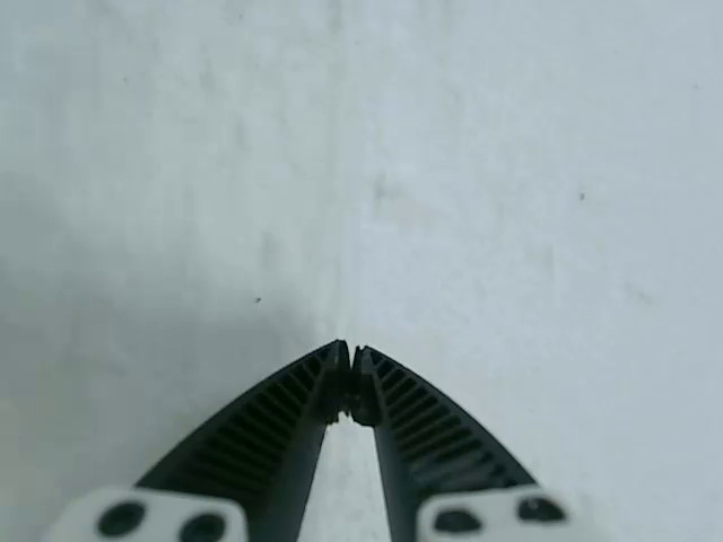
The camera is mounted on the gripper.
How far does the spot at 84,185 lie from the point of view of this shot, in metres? 0.13 metres
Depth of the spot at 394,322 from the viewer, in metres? 0.16 metres
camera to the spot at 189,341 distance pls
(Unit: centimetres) 14 centimetres
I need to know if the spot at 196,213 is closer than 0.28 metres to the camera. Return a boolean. True
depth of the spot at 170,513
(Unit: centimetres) 7 centimetres
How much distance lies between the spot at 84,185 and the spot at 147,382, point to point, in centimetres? 5 centimetres
